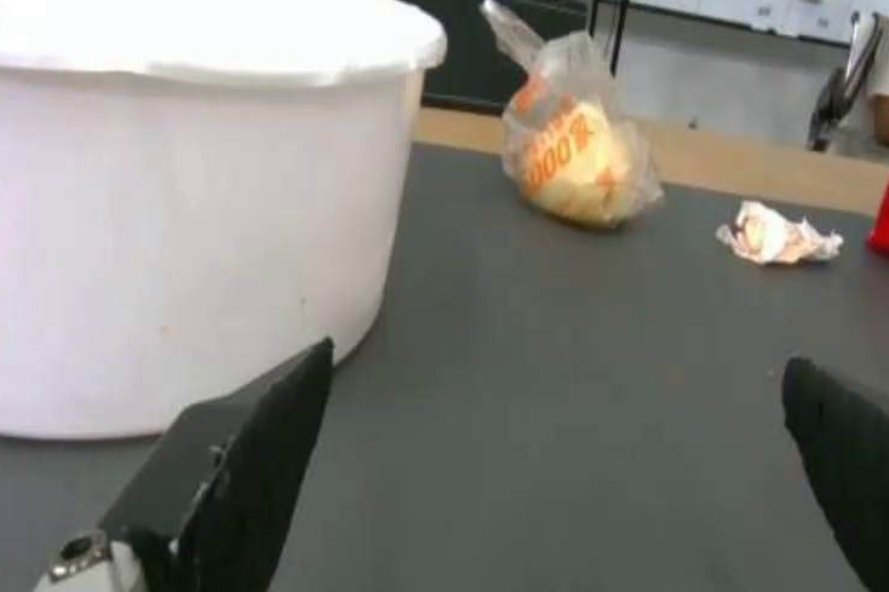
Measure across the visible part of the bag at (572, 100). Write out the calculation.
Physical size ≈ 7.8 cm
Edges: (504, 136), (613, 80)
Size in the image = √((613 − 504)² + (136 − 80)²) = 123 px
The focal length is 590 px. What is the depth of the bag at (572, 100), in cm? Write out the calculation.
Depth = focal length × physical size / size in the image = 590 × 7.8 / 123 = 37.4 cm
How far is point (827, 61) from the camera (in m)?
3.027
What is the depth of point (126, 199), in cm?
14.2
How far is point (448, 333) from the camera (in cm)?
26.2
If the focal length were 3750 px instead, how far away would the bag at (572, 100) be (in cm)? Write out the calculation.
Depth = focal length × physical size / size in the image = 3750 × 7.8 / 123 = 237.8 cm
